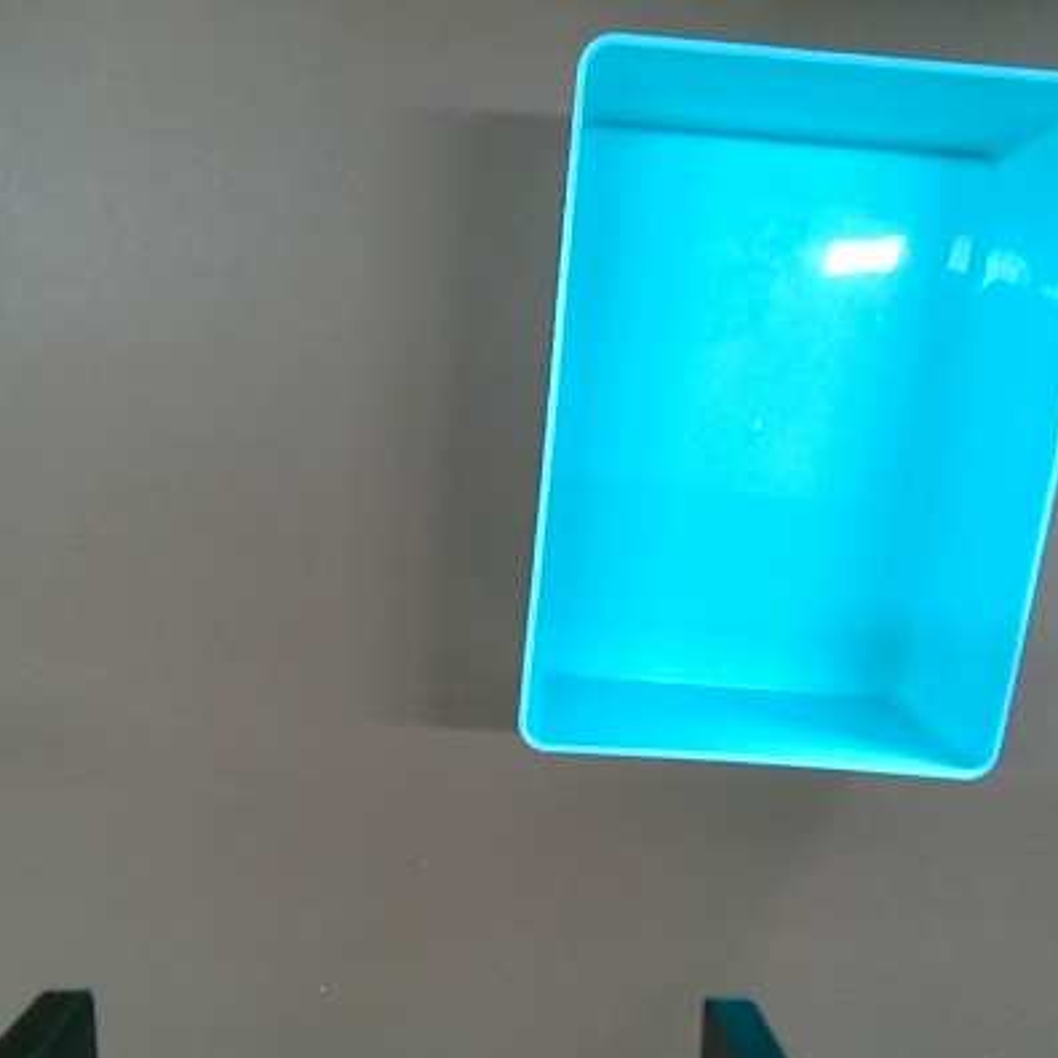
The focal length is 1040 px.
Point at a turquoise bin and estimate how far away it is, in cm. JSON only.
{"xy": [834, 255], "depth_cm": 54.8}
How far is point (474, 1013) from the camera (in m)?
0.66
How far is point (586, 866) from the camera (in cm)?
63.7
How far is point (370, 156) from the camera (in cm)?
53.7
